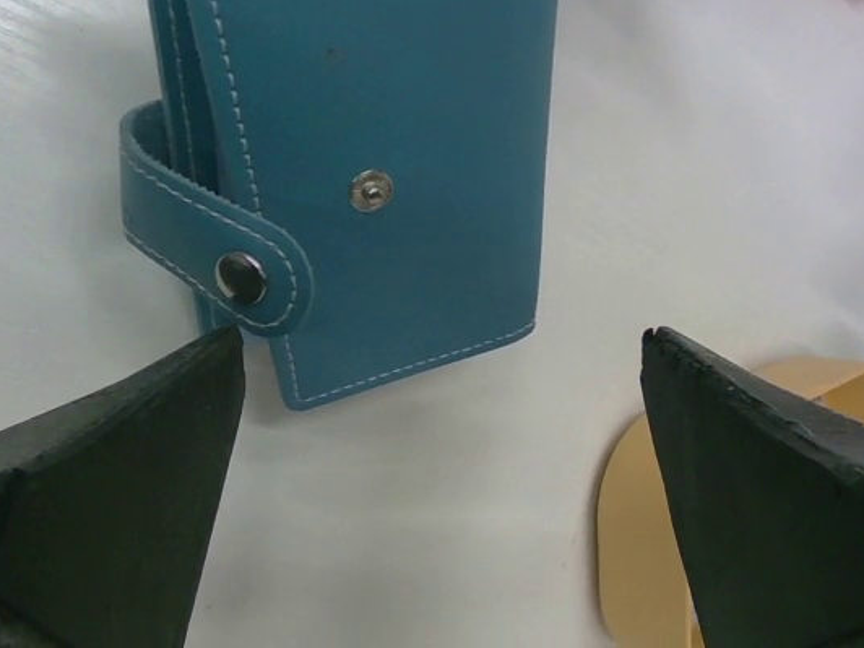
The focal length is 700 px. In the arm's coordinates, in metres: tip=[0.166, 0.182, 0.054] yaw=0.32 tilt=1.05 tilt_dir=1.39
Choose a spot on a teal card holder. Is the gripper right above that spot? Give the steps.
Teal card holder: pixel (333, 151)
Going straight down, the gripper lands at: (409, 334)
Offset right in the image: about -0.028 m
Offset up in the image: about 0.037 m
Image right, in the arm's axes = (cos(yaw), sin(yaw)) = (cos(0.32), sin(0.32)) = (0.949, 0.315)
Image up, in the arm's axes = (-sin(yaw), cos(yaw)) = (-0.315, 0.949)
Move = offset right * image right + offset up * image up = -0.028 * (0.949, 0.315) + 0.037 * (-0.315, 0.949) = (-0.038, 0.026) m
Target = tip + move = (0.166, 0.182) + (-0.038, 0.026) = (0.128, 0.208) m
Length of the move = sqrt((-0.038)^2 + 0.026^2) = 0.046 m
Lined up (within 0.02 m)? 0.046 >= 0.02, so no
